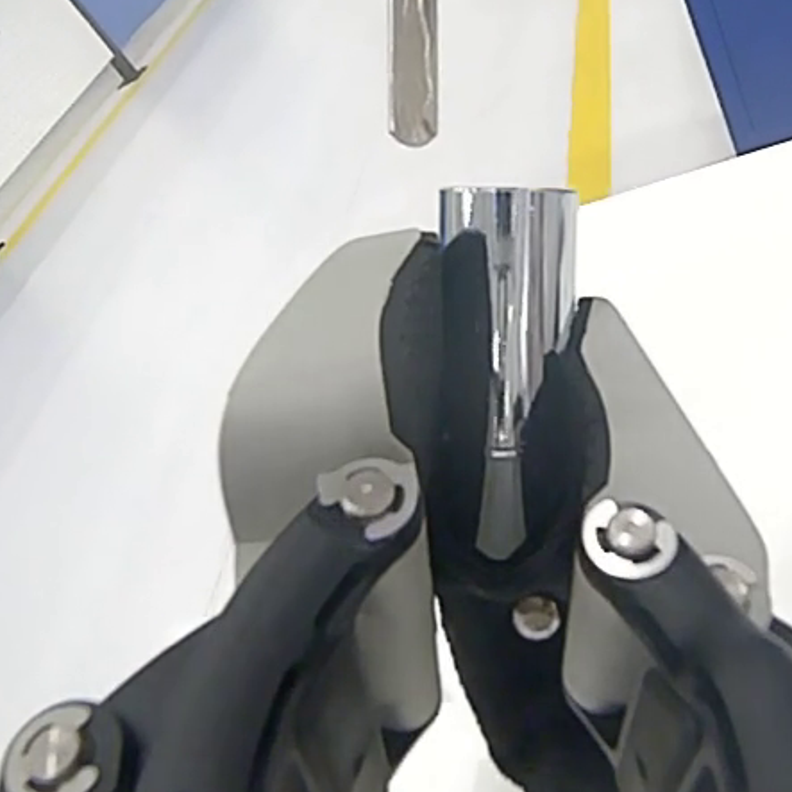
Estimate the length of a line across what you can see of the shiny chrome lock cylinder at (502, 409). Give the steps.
True span ≈ 4.8 cm
Endpoints: (498, 557), (509, 187)
Span in pixels = √((509 − 498)² + (557 − 187)²) = 370 px
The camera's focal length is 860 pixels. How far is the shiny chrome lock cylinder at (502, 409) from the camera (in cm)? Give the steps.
Depth = focal length × true span / span in pixels = 860 × 4.8 / 370 = 11.2 cm
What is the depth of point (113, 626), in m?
1.509
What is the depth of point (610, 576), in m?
0.082
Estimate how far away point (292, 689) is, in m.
0.073
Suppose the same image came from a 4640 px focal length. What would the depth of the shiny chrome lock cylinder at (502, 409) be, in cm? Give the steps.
Depth = focal length × true span / span in pixels = 4640 × 4.8 / 370 = 60.2 cm
